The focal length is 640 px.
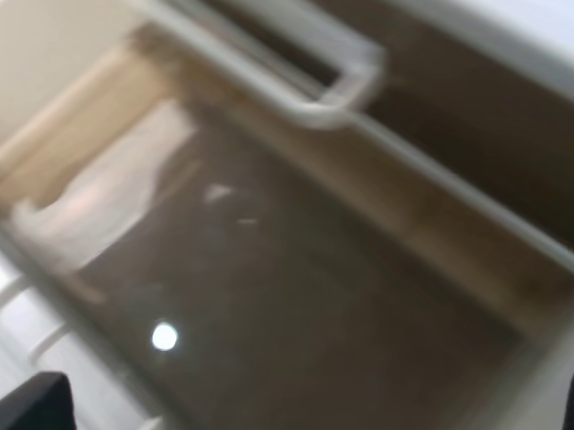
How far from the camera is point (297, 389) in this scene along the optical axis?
16.53 inches

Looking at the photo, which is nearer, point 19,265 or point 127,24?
point 19,265

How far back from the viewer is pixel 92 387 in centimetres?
43.1

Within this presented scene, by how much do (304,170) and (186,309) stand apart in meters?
0.132

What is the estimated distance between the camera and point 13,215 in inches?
18.29

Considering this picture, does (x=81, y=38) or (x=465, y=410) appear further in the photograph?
(x=81, y=38)

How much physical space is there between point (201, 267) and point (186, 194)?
0.057 m

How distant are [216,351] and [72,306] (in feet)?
0.347

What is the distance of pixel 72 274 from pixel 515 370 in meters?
0.307

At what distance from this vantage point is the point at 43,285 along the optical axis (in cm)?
44.8

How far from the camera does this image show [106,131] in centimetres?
48.1

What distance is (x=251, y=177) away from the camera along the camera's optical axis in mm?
476

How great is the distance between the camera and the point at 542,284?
0.424 metres

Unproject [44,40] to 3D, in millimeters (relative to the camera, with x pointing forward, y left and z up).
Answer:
(542, 200, 144)

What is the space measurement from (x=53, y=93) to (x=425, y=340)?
34.3 cm

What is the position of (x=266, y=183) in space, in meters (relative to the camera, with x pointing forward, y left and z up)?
(0.473, 0.015, 0.023)

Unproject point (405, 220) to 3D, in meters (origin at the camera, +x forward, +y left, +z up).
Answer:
(0.454, -0.084, -0.004)

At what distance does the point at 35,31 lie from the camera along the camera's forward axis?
0.546 meters

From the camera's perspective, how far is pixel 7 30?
0.548 metres

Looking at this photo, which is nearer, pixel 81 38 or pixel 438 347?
pixel 438 347

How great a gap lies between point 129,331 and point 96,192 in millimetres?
108
